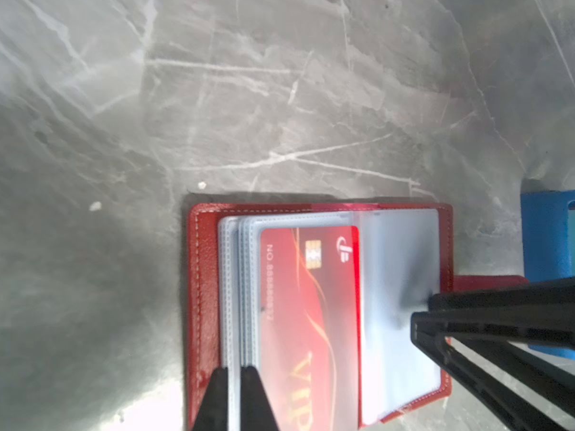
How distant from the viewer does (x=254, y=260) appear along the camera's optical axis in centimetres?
12.4

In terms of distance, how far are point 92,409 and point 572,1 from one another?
17.09 inches

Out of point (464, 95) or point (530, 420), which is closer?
point (530, 420)

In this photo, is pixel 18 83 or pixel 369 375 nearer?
pixel 18 83

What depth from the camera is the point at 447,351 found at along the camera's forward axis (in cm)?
16.3

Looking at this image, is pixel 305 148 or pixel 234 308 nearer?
pixel 234 308

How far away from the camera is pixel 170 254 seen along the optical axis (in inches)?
4.52

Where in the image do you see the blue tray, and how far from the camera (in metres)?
[544, 230], 0.247 metres

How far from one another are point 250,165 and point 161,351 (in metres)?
0.076

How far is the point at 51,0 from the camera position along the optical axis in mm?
92

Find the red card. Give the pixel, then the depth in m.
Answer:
(307, 339), 0.139 m

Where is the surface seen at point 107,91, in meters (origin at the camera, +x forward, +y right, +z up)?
(0.102, -0.063, 0.041)

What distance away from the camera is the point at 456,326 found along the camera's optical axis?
0.514ft

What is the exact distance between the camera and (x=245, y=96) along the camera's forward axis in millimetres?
132

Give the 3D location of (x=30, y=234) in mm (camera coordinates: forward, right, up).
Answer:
(90, -81, -6)

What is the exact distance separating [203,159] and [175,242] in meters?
0.032

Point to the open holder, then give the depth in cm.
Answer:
(201, 290), 11.9 cm

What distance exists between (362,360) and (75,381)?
0.121 metres

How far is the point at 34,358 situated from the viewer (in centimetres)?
9.1

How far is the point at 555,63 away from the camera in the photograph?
0.943 ft
